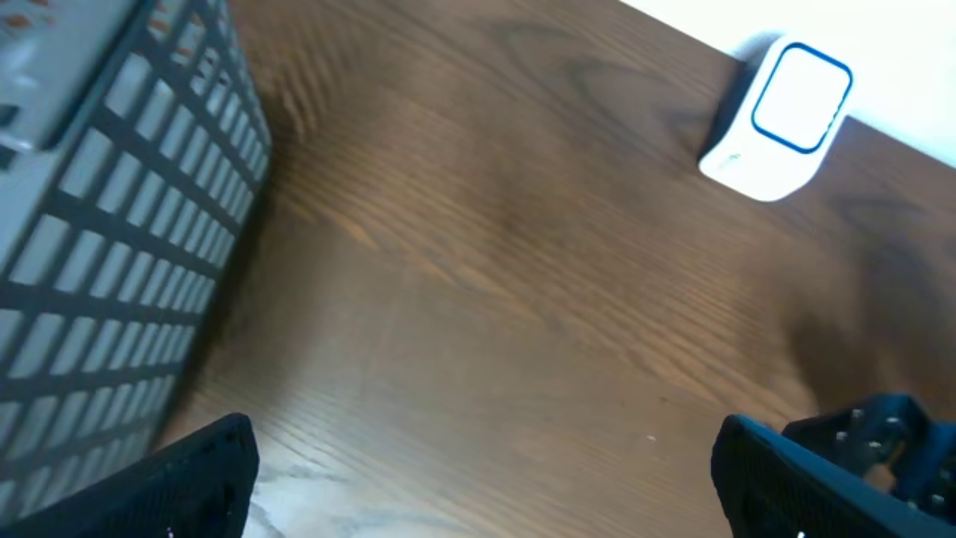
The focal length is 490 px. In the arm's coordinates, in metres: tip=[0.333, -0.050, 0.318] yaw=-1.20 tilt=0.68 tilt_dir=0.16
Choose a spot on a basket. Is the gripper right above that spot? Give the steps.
Basket: at (123, 224)
Where the gripper would land: (416, 385)
Error right in the picture ≈ -0.143 m
Error up in the picture ≈ 0.076 m
Picture right, in the arm's axes = (cos(yaw), sin(yaw)) = (cos(-1.20), sin(-1.20)) = (0.362, -0.932)
Picture up, in the arm's axes = (-sin(yaw), cos(yaw)) = (0.932, 0.362)
Move = error right × picture right + error up × picture up = -0.143 × (0.362, -0.932) + 0.076 × (0.932, 0.362) = (0.019, 0.161) m
Target = tip + move = (0.333, -0.050) + (0.019, 0.161) = (0.352, 0.111) m
Length of the move = √(0.019² + 0.161²) = 0.162 m
Lined up (within 0.02 m)? 0.162 ≥ 0.02, so no
